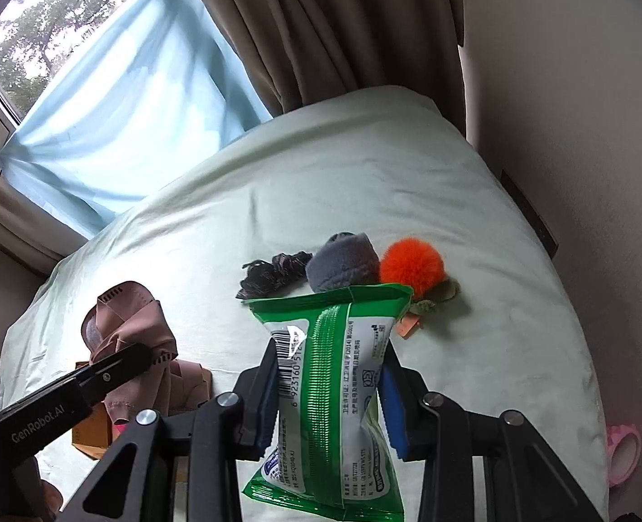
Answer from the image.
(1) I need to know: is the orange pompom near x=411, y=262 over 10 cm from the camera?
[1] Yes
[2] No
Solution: 1
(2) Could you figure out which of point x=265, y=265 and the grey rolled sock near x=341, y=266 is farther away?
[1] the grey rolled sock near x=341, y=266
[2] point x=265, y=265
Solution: 2
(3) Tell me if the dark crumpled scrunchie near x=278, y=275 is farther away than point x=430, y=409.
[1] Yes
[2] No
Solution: 1
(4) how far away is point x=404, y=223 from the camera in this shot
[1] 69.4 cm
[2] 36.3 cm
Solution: 2
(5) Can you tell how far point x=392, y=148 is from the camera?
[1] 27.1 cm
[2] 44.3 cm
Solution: 2
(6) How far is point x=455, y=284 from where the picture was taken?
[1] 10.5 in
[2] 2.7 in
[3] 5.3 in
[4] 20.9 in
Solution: 1
